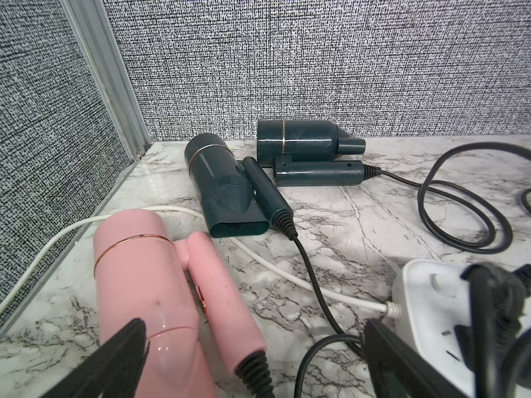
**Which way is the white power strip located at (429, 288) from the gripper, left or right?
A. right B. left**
A

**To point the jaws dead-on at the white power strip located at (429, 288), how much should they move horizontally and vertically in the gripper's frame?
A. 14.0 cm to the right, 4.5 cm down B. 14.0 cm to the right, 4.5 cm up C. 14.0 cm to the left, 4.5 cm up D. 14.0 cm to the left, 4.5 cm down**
A

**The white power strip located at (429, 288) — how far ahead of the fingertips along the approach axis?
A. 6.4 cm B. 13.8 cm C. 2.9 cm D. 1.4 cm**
A

